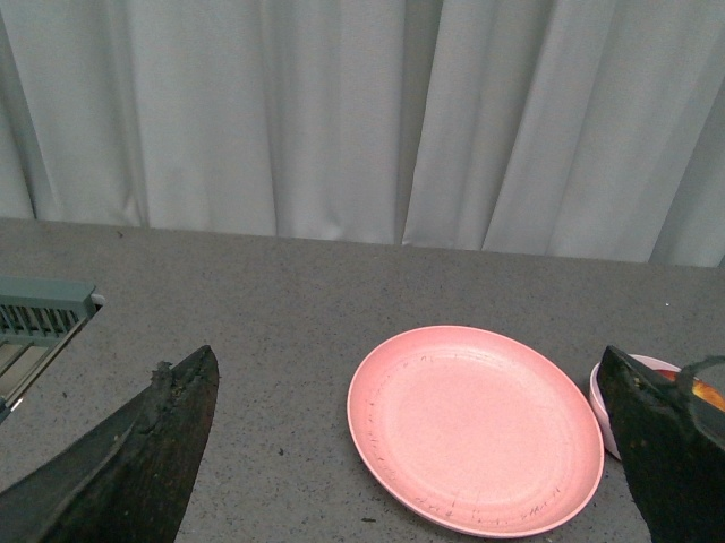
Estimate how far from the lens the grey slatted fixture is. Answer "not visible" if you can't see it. 58.0cm
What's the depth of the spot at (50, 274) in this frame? 61.2cm
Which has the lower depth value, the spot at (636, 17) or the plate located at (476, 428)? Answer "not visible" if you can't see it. the plate located at (476, 428)
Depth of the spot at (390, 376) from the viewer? 46.0cm
